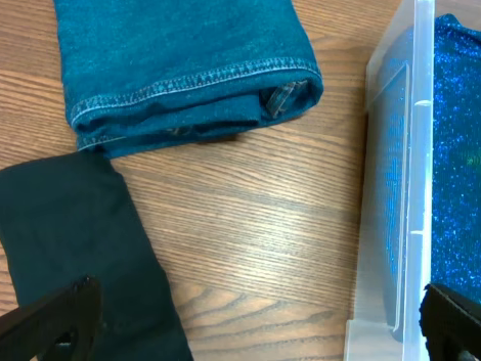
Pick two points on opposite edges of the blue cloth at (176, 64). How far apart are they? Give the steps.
True size ≈ 20.2 cm
Edges: (63, 77), (312, 50)
Size in pixels = √((312 - 63)² + (77 - 50)²) = 250 px
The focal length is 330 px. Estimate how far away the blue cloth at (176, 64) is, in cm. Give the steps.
Depth = focal length × true size / size in pixels = 330 × 20.2 / 250 = 26.7 cm
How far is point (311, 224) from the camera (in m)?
0.31
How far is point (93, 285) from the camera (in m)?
0.09
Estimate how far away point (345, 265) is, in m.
0.30
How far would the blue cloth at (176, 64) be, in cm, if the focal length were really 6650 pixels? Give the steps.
Depth = focal length × true size / size in pixels = 6650 × 20.2 / 250 = 537.3 cm
